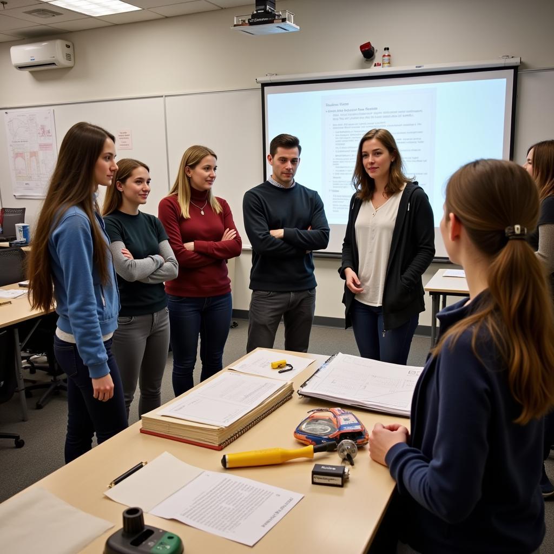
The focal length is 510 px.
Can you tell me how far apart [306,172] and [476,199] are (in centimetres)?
391

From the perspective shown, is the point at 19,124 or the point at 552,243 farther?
the point at 19,124

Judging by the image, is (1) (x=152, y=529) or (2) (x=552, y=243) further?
(2) (x=552, y=243)

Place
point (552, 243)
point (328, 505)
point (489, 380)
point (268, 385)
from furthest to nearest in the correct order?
point (552, 243) → point (268, 385) → point (328, 505) → point (489, 380)

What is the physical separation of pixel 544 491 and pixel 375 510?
1632 mm

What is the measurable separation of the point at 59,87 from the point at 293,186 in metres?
4.19

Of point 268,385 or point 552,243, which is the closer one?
point 268,385

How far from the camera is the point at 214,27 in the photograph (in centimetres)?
481

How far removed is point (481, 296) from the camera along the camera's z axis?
0.92 m

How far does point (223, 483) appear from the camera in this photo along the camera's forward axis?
110cm

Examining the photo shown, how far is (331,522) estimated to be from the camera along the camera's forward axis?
3.20 feet

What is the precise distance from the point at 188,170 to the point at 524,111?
9.37 ft

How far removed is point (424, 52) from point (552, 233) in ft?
8.59

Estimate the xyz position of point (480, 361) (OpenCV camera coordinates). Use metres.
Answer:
(0.33, 0.14, 0.84)

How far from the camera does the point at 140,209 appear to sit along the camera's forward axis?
549 centimetres

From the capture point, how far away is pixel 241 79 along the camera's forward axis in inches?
189

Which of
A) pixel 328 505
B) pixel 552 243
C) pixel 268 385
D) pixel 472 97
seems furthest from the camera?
pixel 472 97

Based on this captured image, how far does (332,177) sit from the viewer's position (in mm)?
4652

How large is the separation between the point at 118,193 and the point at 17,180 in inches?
180

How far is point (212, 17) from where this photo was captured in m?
4.80

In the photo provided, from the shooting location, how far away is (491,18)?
393 cm

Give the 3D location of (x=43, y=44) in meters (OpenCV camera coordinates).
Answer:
(-2.45, -2.44, 5.36)

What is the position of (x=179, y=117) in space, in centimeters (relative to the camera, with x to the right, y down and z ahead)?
(-97, -160, 510)
